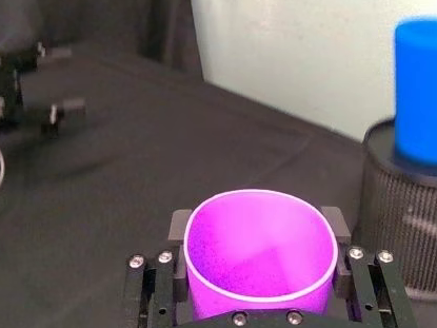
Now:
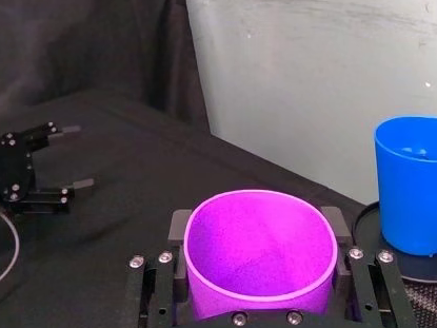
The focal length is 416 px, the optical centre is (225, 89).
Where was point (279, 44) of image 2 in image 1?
[279, 0]
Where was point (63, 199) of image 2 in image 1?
[52, 119]
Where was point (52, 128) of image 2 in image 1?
[41, 50]
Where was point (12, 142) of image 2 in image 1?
out of view
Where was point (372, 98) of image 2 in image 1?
[374, 53]
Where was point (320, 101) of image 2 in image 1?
[320, 59]
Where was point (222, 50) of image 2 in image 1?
[220, 8]
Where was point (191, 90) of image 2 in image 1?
[186, 48]
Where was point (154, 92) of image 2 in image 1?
[148, 49]
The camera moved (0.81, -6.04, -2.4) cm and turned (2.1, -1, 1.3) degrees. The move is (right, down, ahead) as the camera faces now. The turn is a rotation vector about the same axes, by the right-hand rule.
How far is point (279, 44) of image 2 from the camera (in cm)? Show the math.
Match in image 1: (279, 0)
Lens distortion: small
With the camera's turn undone = (279, 0) rotated by (-2.1, 1, -1.3) degrees = (284, 14)
Shift in y = 14 - 44 = -30 px
Pixels from centre = 14 - 89 = -75 px
Depth = (focal length · move down - pixels from centre · move ahead) / shift = (416 · (-6.04) - (-75) · (-2.4)) / (-30) = (-2512.64 - 180) / (-30) = -2692.64 / (-30) = 89.8 cm
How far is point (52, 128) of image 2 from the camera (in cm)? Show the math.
Match in image 1: (41, 50)
Lens distortion: small
With the camera's turn undone = (41, 50) rotated by (-2.1, 1, -1.3) degrees = (49, 70)
Shift in y = 70 - 128 = -58 px
Pixels from centre = 70 - 89 = -19 px
Depth = (focal length · move down - pixels from centre · move ahead) / shift = (416 · (-6.04) - (-19) · (-2.4)) / (-58) = (-2512.64 - 45.6) / (-58) = -2558.24 / (-58) = 44.1 cm
